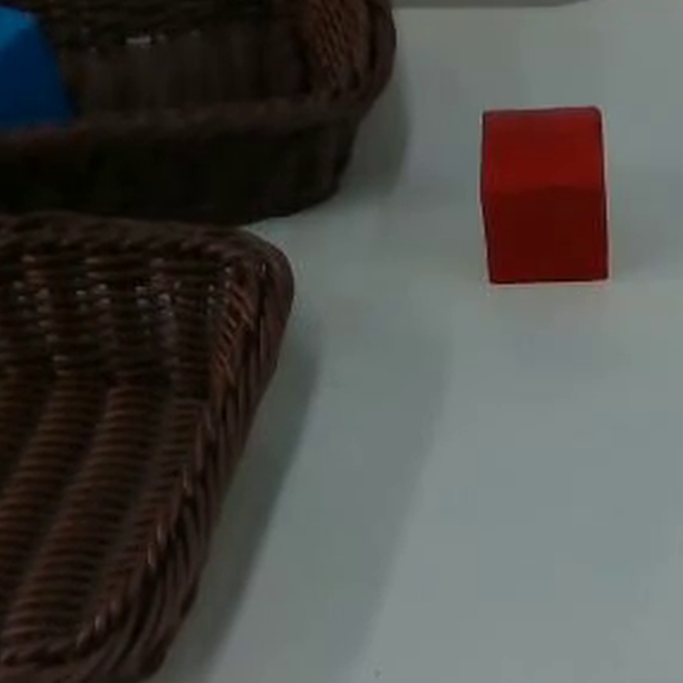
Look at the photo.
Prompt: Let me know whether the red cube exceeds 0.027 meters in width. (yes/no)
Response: yes

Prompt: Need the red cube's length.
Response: Roughly 0.07 meters.

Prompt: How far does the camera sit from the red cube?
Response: I'd estimate 0.56 meters.

